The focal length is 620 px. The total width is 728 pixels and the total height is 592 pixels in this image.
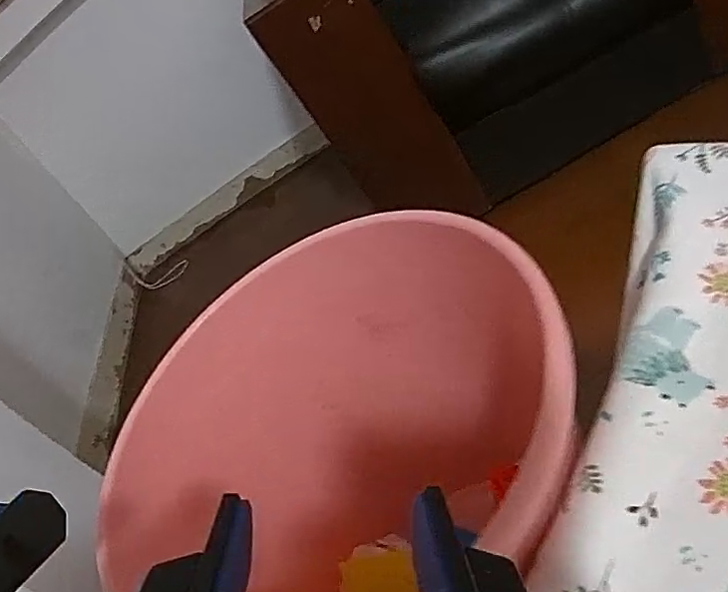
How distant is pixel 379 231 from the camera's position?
296 millimetres

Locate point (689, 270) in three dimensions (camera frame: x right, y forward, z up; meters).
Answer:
(0.127, 0.216, 0.012)

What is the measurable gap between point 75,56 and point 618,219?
4.635 ft

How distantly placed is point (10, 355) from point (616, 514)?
1319 mm

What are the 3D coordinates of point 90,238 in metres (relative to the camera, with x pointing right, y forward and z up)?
(-0.810, 1.705, 0.185)

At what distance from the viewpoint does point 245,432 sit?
1.100 feet

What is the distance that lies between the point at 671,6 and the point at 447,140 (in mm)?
482

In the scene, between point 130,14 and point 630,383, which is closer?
point 630,383

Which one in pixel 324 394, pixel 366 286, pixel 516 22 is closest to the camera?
pixel 366 286

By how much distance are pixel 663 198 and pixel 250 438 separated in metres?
0.249

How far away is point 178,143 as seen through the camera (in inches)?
66.52

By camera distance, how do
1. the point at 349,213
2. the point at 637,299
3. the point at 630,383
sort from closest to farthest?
the point at 630,383
the point at 637,299
the point at 349,213

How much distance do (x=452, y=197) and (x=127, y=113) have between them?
103.2 centimetres

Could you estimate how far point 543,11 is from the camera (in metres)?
0.896

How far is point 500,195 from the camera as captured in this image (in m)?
1.096

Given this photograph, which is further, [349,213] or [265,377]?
[349,213]

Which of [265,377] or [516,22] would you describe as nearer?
[265,377]

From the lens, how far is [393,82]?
3.076 ft

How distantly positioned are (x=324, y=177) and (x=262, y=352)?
1.338m

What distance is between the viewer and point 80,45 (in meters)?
1.455

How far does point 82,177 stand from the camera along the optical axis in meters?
1.677

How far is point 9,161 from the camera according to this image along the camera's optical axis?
1498 mm

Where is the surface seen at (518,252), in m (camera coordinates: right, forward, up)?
(0.058, 0.228, 0.017)
